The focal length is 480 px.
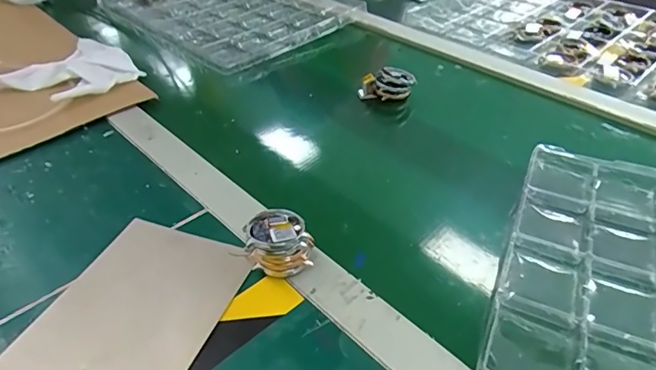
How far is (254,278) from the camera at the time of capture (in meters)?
0.392

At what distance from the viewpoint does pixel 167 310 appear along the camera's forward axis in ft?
1.212

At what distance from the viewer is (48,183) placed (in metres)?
0.494

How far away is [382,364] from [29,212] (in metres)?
0.356

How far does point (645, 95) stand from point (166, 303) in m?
0.616

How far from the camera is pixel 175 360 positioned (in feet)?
1.095

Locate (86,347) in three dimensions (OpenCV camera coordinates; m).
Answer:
(-0.171, 0.115, 0.342)

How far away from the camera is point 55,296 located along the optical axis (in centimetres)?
38.4

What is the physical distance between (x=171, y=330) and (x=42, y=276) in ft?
0.440

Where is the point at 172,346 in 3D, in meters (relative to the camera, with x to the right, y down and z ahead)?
(-0.110, 0.114, 0.342)

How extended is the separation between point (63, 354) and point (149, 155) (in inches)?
9.40

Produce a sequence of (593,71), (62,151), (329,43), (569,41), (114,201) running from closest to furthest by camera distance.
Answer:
(114,201)
(62,151)
(593,71)
(569,41)
(329,43)

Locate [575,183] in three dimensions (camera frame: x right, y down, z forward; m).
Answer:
(0.252, -0.001, 0.492)

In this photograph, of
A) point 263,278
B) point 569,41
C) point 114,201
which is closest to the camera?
point 263,278

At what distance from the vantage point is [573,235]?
44.5 cm

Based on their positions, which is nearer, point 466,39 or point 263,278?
point 263,278

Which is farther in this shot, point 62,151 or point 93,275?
point 62,151

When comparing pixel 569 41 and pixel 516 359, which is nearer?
pixel 516 359

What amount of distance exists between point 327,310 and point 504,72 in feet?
1.579

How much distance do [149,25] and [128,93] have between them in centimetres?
27.0

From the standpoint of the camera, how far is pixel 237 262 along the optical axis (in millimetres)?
392

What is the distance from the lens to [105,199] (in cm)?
47.9

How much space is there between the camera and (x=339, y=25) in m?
0.804
